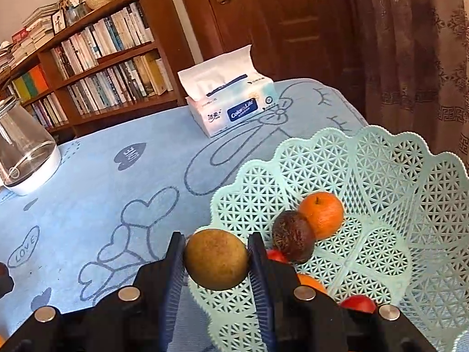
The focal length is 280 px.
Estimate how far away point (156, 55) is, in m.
1.213
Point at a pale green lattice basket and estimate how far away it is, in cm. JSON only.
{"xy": [423, 201], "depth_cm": 18.2}
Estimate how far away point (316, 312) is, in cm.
6.8
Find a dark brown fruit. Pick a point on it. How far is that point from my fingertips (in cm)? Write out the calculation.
Where the fingertips would meet: at (216, 248), depth ≈ 12.9 cm
Dark brown fruit: at (293, 235), depth ≈ 19.5 cm
Ahead = object depth − fingertip depth = 19.5 − 12.9 = 6.6 cm
Right of the fingertips ≈ 5.6 cm
Down from the fingertips ≈ 1.0 cm
Total distance = √(ahead² + right² + down²) = √(6.6² + 5.6² + 1.0²) = 8.7 cm
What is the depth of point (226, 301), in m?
0.172
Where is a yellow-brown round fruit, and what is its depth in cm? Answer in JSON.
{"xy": [216, 259], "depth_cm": 10.6}
